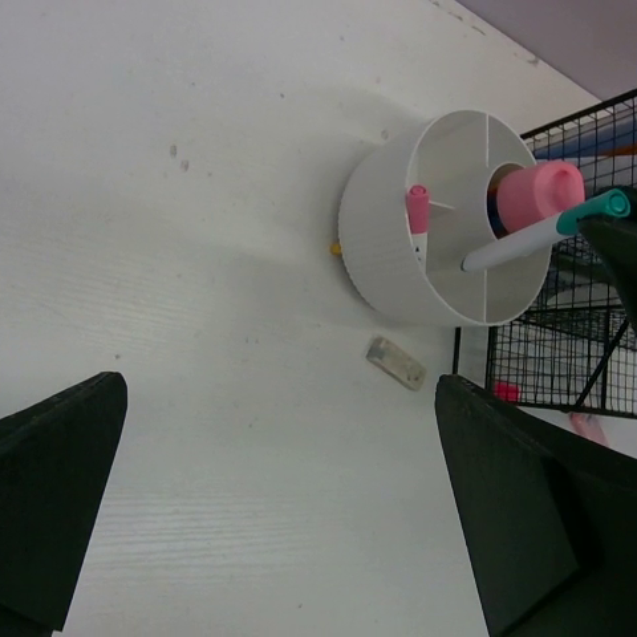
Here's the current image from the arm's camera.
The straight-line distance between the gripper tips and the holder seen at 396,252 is 19.9cm.
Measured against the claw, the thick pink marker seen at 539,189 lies right.
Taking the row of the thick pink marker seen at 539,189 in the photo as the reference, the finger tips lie below it.
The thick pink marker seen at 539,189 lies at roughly 29.3cm from the camera.
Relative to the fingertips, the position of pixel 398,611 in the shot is lower.
